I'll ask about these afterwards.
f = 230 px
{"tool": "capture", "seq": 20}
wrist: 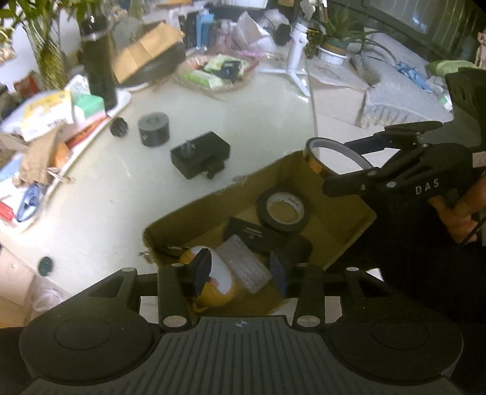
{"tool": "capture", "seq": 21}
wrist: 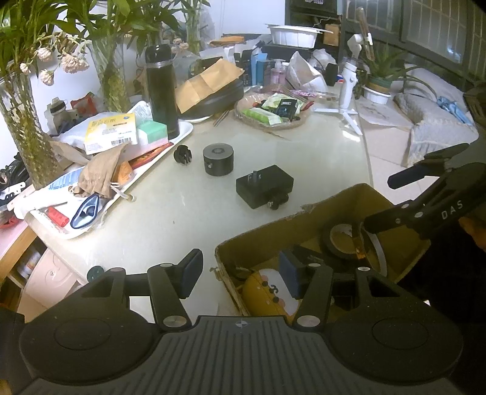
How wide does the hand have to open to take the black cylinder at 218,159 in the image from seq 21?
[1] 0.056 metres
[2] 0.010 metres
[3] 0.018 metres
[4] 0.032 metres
1
